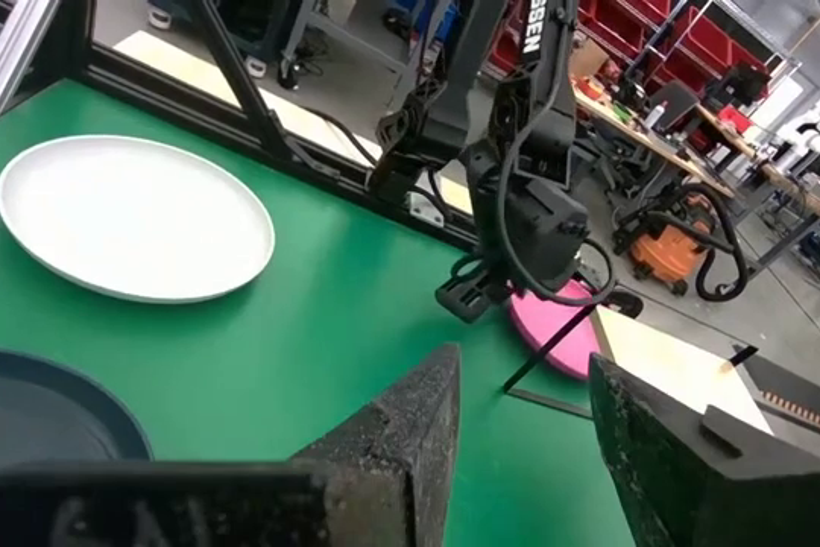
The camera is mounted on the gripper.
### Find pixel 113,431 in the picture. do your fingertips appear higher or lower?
higher

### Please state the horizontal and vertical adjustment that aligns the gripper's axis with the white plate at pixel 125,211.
left 0.302 m and down 0.038 m

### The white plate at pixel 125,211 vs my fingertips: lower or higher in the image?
higher

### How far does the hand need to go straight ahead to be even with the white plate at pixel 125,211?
0.307 m

